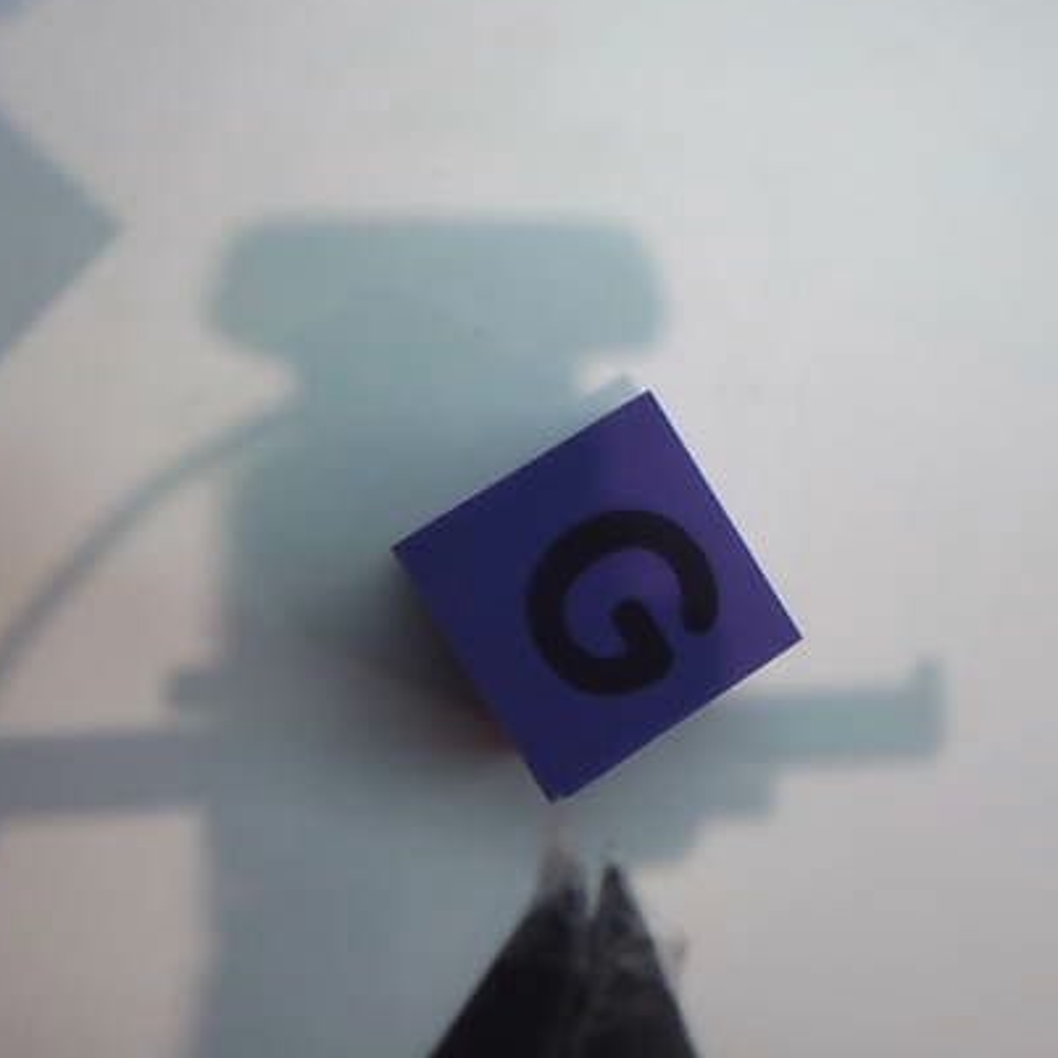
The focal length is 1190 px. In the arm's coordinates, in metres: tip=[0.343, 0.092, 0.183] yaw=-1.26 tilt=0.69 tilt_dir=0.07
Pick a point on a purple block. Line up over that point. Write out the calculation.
Purple block: at (593, 585)
Going straight down, the gripper lands at: (532, 719)
Error right in the image ≈ 0.009 m
Error up in the image ≈ 0.022 m
Image right, in the arm's axes = (cos(yaw), sin(yaw)) = (cos(-1.26), sin(-1.26)) = (0.306, -0.952)
Image up, in the arm's axes = (-sin(yaw), cos(yaw)) = (0.952, 0.306)
Move = error right × image right + error up × image up = 0.009 × (0.306, -0.952) + 0.022 × (0.952, 0.306) = (0.024, -0.002) m
New position = tip + move = (0.343, 0.092) + (0.024, -0.002) = (0.367, 0.090) m
Length of the move = √(0.024² + (-0.002)²) = 0.024 m
Lined up to begin with (within 0.02 m)? 0.024 ≥ 0.02, so no
